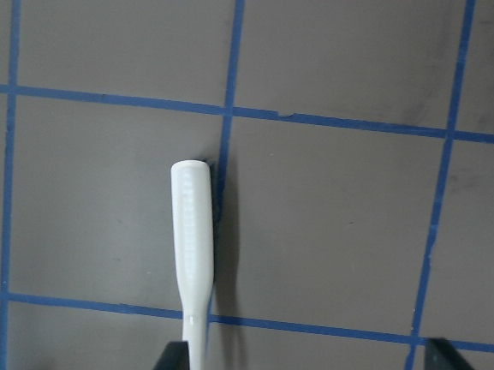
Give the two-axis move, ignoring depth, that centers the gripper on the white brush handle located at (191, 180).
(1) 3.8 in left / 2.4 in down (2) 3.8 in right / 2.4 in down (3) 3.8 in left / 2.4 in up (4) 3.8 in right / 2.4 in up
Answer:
3
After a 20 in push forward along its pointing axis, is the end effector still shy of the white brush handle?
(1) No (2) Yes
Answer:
1
